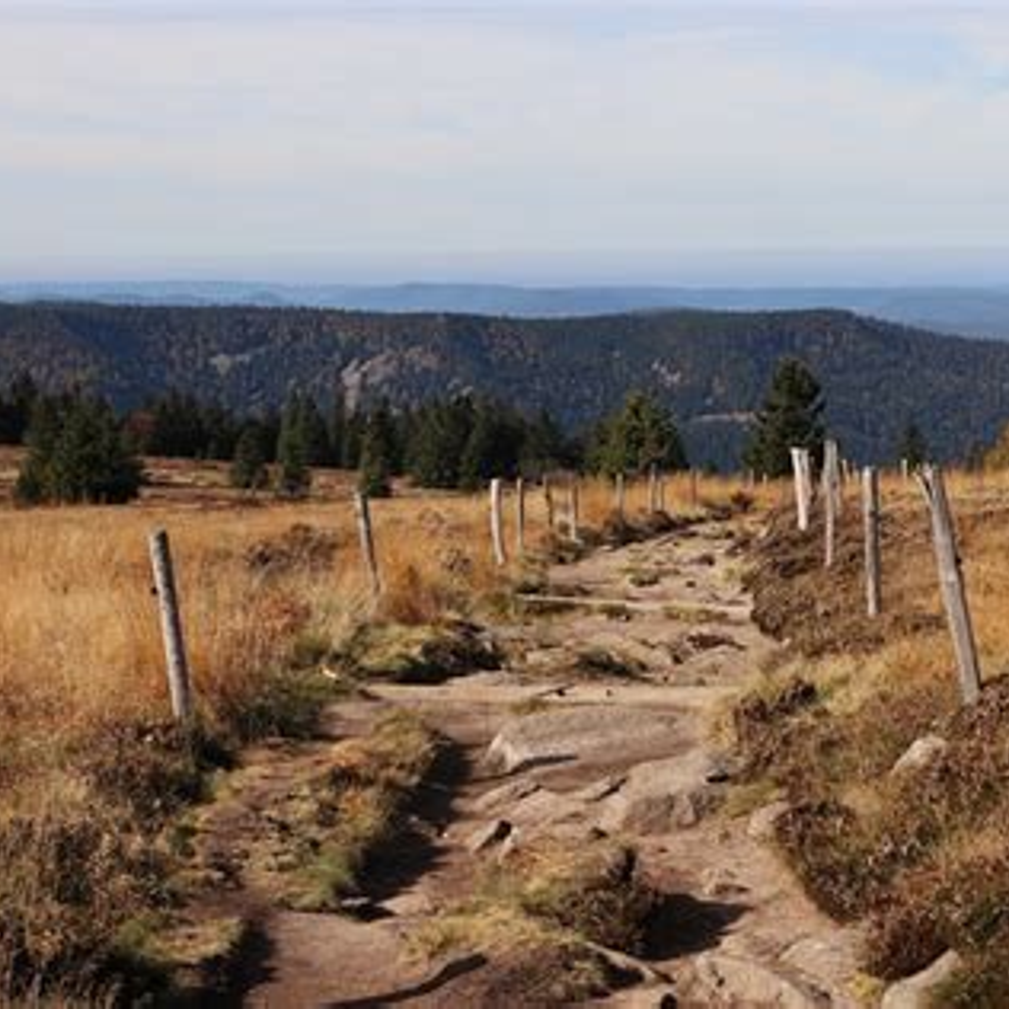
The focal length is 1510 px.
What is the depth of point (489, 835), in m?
10.023
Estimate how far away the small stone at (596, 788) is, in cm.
1091.4
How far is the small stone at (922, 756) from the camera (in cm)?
943.0
